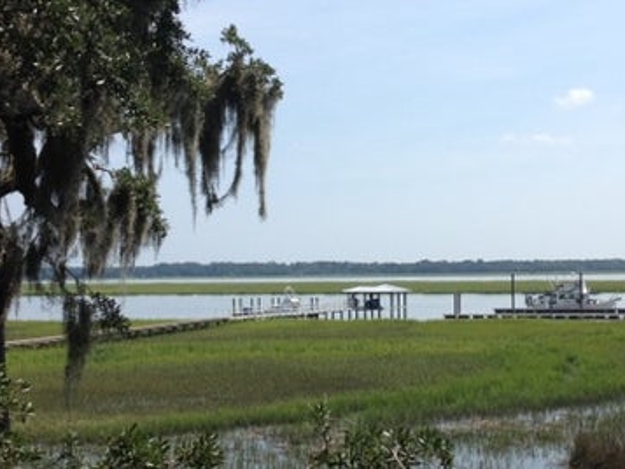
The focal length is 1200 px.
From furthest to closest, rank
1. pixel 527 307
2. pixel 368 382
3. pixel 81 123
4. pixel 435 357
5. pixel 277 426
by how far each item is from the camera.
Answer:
pixel 527 307 → pixel 435 357 → pixel 368 382 → pixel 277 426 → pixel 81 123

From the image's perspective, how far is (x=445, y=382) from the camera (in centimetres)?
2128

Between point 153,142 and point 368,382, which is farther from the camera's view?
point 368,382

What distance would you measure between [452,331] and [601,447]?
1087 inches

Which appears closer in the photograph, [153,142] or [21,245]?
[21,245]

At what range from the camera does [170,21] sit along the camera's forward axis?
9285 mm

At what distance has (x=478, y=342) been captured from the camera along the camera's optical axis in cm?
3369

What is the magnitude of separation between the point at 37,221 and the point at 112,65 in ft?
8.27

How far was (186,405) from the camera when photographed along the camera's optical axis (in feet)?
61.5

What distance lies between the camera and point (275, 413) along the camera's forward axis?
1705 centimetres

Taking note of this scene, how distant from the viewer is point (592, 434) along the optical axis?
14.3 m

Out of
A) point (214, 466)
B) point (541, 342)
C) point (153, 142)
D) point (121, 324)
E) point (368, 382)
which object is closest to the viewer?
point (214, 466)

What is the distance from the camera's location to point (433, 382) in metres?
21.6

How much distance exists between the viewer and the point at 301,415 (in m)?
16.9

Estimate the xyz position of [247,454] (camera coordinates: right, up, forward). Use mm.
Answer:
(-730, -2491, 13741)

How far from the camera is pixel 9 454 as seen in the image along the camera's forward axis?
18.6 feet

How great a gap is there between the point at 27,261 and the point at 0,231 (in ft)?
1.16

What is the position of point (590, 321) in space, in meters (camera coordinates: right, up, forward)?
(11.53, -3.60, 49.28)

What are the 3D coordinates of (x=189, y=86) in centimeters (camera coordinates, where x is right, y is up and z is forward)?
(-101, 122, 1004)

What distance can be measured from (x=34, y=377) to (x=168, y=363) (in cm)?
422

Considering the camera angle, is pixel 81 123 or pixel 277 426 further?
pixel 277 426

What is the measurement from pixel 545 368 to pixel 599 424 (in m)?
8.04

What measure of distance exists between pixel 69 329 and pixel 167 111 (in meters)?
2.00
